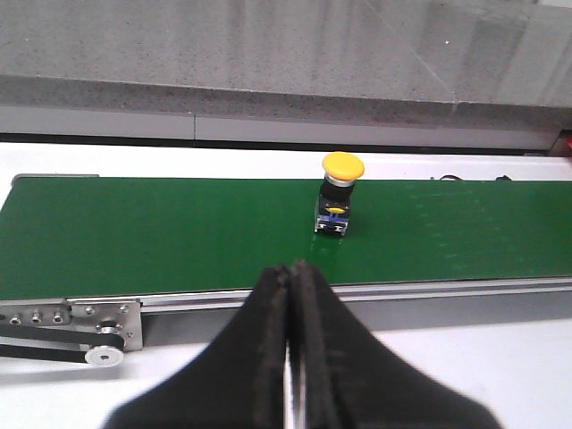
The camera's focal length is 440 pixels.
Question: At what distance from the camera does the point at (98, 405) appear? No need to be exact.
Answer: Around 34 centimeters.

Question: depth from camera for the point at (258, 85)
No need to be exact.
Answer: Around 60 centimeters.

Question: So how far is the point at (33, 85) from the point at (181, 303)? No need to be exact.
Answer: Around 36 centimeters.

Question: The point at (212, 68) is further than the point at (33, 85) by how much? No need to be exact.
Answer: Around 8 centimeters.

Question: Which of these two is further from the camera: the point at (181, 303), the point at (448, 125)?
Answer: The point at (448, 125).

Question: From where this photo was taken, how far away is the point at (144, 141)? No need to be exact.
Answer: Around 63 centimeters.

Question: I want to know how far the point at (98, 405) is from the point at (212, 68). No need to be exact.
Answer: Around 44 centimeters.

